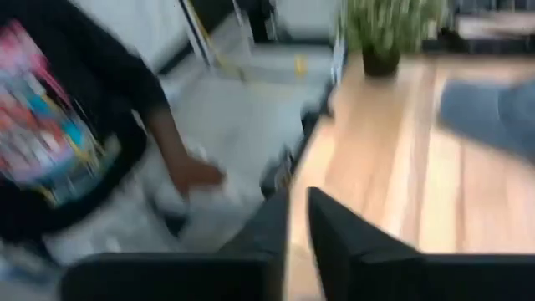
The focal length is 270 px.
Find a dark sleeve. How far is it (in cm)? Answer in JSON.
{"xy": [119, 68], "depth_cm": 65.3}
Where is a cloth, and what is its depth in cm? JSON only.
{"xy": [77, 84], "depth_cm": 56.9}
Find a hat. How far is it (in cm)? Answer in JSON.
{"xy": [487, 109], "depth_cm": 40.7}
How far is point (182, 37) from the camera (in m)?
2.42
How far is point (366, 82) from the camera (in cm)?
56.5
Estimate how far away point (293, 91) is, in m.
2.00
